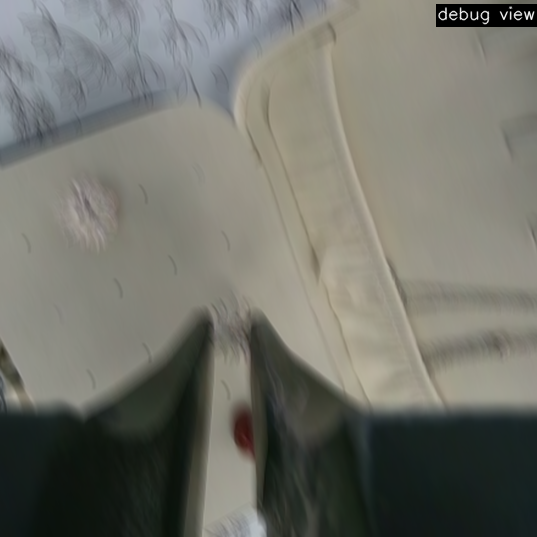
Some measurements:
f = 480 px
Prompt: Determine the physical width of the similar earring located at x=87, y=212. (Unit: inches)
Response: 0.7 in

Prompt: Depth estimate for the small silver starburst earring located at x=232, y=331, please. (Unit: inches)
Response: 6.6 in

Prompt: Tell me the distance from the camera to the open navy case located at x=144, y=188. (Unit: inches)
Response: 6.4 in

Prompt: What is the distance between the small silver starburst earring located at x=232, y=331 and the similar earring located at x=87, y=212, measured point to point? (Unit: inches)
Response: 2.5 in

